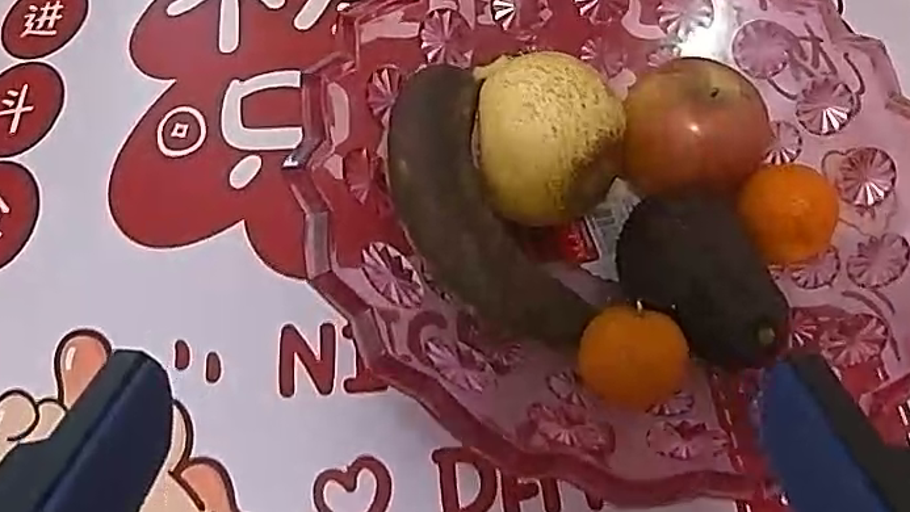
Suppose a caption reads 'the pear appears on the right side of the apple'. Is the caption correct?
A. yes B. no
B
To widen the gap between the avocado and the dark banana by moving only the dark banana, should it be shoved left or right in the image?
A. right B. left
B
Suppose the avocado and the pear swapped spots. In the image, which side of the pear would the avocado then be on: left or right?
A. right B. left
B
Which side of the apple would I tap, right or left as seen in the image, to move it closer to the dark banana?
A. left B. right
B
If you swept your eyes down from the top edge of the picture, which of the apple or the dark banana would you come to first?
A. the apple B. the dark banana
A
